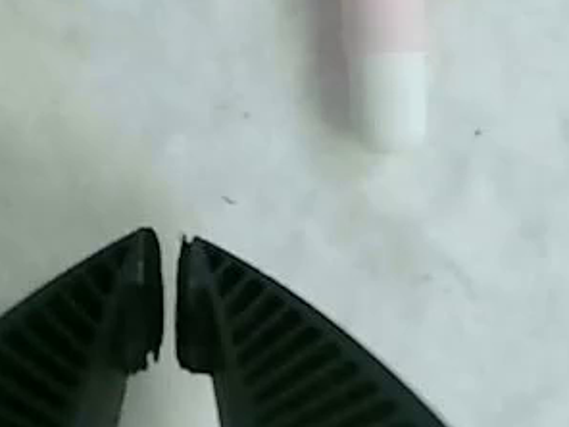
So how far away from us is the spot at pixel x=531, y=114 in this picture, in metres? Just the number.
0.179
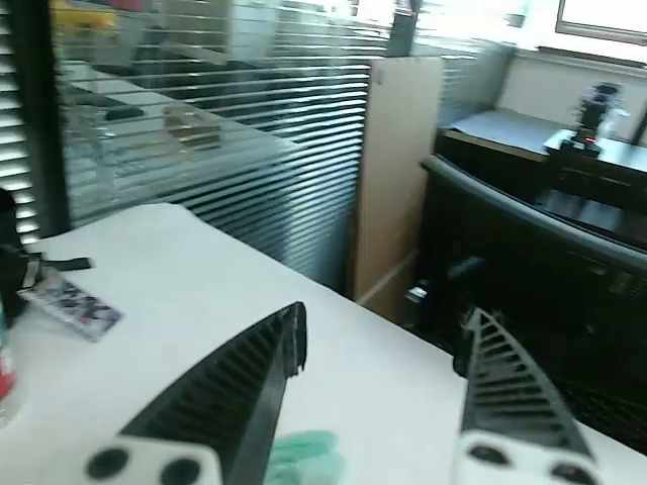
So how far away from us is the spot at pixel x=475, y=454 in this picture, in metres? Just the number.
0.077
